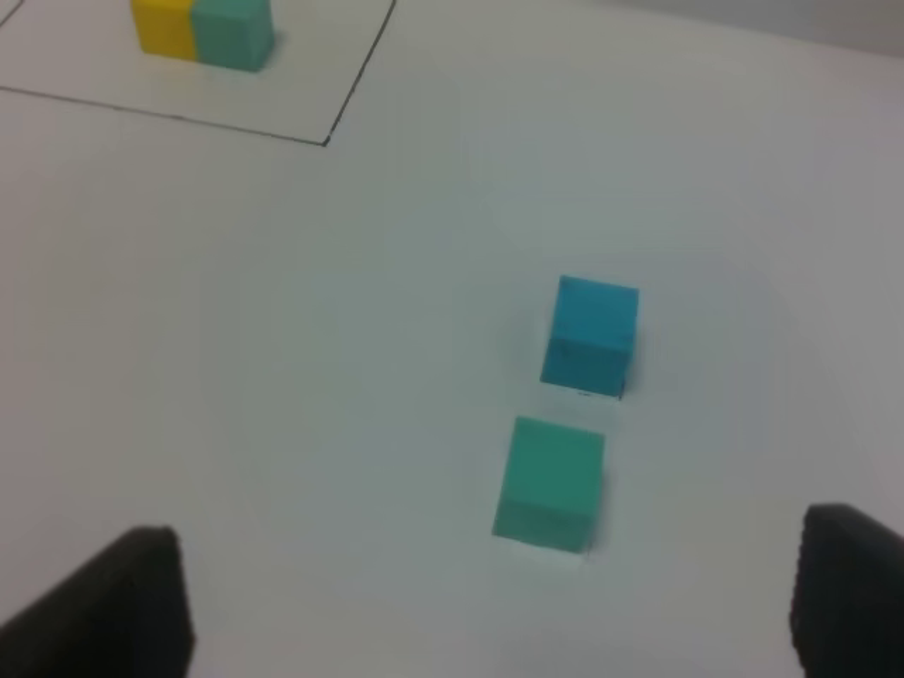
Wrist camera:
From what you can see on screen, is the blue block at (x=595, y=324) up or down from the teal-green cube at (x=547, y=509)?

Up.

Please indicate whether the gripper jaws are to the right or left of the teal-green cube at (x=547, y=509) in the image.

Left.

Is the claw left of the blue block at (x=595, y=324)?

Yes.

